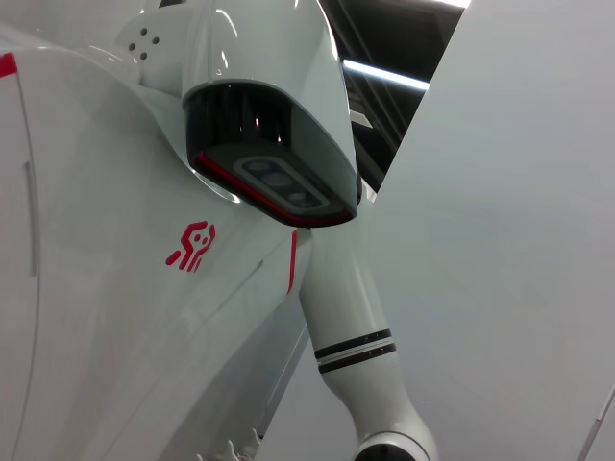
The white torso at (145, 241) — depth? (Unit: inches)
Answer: 10.9 in
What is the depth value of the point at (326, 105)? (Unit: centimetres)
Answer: 28.9 cm
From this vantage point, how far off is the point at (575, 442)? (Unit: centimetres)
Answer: 71.6 cm
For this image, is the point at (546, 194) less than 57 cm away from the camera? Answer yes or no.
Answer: no
